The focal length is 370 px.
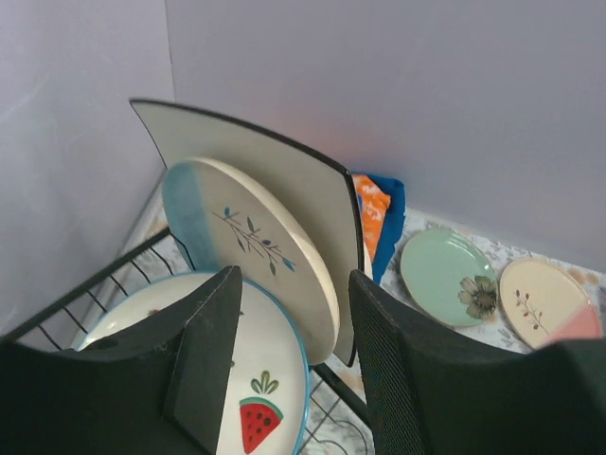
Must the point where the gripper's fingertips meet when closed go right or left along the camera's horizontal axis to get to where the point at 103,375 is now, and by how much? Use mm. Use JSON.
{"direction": "left", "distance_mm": 23}

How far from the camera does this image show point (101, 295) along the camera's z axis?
588 millimetres

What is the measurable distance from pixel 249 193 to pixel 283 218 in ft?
0.10

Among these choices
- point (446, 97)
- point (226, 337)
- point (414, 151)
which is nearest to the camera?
point (226, 337)

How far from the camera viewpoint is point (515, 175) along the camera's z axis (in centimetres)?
67.3

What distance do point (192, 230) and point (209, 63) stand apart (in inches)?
15.82

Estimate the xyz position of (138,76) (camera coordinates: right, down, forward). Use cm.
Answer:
(-23.0, -22.7, 54.0)

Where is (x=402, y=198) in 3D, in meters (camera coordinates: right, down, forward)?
(0.206, -0.062, 0.713)

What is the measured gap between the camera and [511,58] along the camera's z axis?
0.52m

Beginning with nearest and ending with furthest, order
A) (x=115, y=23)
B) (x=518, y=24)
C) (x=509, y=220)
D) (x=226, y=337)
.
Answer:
(x=226, y=337), (x=115, y=23), (x=518, y=24), (x=509, y=220)

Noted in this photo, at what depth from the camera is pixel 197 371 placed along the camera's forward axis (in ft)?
0.28

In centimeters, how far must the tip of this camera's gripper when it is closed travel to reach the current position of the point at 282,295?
15.6

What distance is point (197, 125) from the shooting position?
0.886 feet

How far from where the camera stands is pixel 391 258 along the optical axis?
2.337 ft

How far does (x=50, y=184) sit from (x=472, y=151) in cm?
64.0

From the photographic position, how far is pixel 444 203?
768 millimetres

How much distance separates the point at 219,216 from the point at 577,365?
0.28 metres

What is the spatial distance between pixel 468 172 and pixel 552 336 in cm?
34.4

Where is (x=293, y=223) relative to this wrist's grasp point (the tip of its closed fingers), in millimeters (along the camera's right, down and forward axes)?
(0, -23, 93)

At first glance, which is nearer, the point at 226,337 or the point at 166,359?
the point at 166,359

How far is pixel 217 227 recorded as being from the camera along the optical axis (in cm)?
31.3

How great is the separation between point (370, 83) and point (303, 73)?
0.363ft

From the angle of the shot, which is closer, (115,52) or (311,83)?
(115,52)

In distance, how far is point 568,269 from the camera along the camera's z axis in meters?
0.79

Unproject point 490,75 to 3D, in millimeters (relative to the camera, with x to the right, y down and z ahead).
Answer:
(288, -229, 541)

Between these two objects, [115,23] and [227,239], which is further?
[115,23]

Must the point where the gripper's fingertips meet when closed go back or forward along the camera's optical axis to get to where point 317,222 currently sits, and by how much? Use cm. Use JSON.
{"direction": "forward", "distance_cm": 9.8}
